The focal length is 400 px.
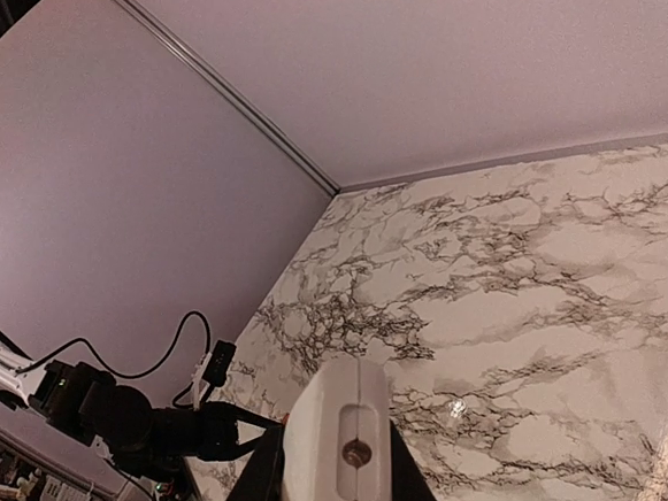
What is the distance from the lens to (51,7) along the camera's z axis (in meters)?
0.677

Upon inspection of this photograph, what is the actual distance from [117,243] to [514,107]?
83.0cm

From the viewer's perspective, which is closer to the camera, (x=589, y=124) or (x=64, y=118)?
(x=589, y=124)

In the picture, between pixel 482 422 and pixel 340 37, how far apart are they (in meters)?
0.588

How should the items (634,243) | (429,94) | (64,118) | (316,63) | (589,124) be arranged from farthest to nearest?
(64,118), (316,63), (429,94), (589,124), (634,243)

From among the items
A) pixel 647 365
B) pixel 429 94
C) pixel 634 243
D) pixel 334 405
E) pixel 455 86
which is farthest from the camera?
pixel 429 94

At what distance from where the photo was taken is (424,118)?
651 millimetres

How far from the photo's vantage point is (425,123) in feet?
2.166

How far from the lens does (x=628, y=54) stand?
32.9 cm

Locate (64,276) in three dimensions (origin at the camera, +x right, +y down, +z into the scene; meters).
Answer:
(-0.597, 0.062, 0.741)

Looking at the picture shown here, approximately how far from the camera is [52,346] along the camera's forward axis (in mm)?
722

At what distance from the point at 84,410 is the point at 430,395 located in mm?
356

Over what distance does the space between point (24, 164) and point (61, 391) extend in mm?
628

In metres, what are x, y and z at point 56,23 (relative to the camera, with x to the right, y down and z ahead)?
(-0.676, -0.555, 0.691)

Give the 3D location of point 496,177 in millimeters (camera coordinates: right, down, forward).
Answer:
(250, -110, 568)

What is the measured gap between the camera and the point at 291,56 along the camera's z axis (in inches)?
27.66

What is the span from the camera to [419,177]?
29.54 inches

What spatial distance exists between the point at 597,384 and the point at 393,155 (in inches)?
24.25

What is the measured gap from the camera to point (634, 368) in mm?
260

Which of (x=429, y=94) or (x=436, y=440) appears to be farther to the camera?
(x=429, y=94)

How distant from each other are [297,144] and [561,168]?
0.683 meters

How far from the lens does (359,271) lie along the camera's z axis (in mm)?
692

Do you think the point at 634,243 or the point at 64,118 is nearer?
the point at 634,243
